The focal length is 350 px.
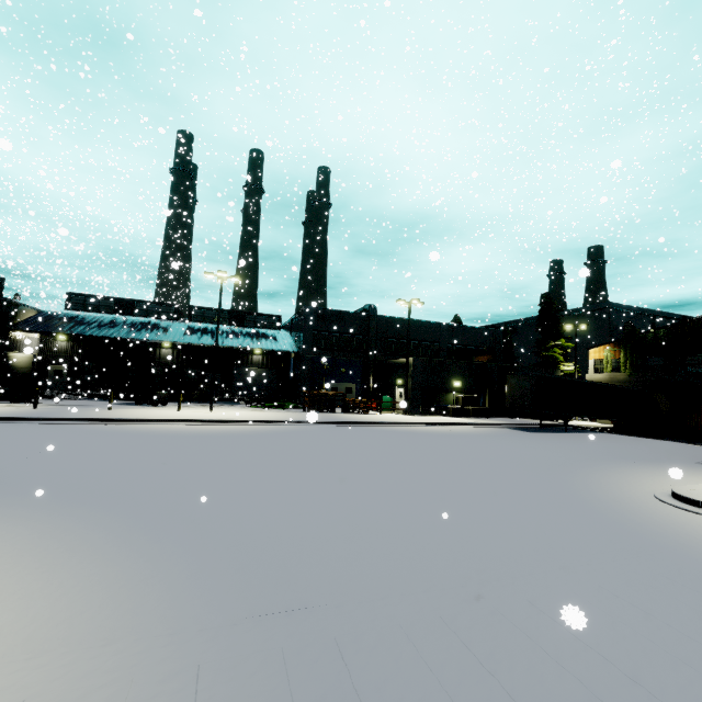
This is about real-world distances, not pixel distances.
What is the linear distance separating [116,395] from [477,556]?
3465 cm

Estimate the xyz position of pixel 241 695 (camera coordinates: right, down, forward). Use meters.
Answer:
(-0.99, 3.14, 3.19)

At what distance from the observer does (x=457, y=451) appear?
15969 mm

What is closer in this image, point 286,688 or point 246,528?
point 286,688

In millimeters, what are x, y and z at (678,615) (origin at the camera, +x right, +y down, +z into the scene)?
(4402, 3561, 4719)

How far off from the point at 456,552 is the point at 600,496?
663 centimetres

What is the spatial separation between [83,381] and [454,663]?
4209cm

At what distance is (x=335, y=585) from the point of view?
501cm

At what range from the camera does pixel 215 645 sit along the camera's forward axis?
3.77m

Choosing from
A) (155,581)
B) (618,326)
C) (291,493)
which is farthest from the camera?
(618,326)

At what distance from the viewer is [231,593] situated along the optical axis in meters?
4.68

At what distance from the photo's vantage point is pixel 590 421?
36.2 meters

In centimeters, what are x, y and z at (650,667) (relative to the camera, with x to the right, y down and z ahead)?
(325, 342, 380)

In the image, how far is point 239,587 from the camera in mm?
4840

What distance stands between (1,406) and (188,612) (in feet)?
91.4

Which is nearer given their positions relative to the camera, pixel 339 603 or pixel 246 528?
pixel 339 603

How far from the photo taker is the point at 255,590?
188 inches

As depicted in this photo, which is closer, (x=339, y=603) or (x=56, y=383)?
(x=339, y=603)

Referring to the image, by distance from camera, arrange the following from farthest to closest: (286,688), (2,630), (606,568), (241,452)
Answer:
(241,452), (606,568), (2,630), (286,688)

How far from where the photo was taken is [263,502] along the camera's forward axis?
816 cm

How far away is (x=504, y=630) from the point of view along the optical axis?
425cm

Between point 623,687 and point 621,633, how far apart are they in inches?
38.1

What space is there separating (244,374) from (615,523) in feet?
123
